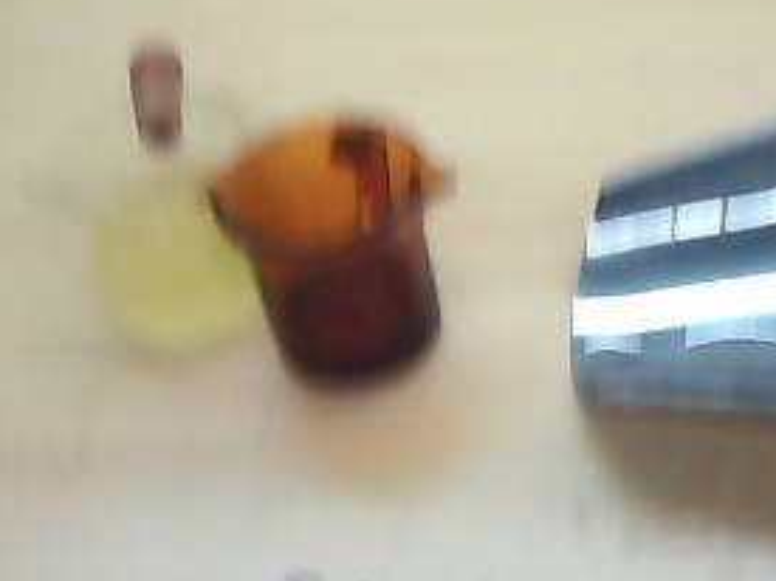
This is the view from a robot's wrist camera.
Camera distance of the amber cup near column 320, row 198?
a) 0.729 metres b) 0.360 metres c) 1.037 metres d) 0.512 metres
b

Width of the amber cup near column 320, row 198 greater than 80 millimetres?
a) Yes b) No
b

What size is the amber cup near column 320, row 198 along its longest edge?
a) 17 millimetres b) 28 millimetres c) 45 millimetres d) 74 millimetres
d

